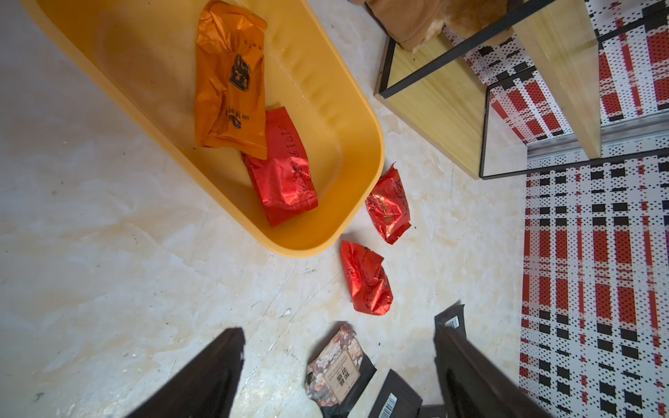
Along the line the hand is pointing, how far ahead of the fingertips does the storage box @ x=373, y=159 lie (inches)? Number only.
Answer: 7.1
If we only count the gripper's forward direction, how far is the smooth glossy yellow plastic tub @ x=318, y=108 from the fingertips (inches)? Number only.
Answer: 8.8
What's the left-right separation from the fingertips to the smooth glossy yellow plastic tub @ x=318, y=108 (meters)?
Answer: 0.021 to the left
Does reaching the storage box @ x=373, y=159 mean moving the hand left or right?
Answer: right
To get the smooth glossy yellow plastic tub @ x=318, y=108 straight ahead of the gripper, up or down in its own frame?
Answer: up
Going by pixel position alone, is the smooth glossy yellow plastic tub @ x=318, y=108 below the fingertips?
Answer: no
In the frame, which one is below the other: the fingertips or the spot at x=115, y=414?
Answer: the spot at x=115, y=414
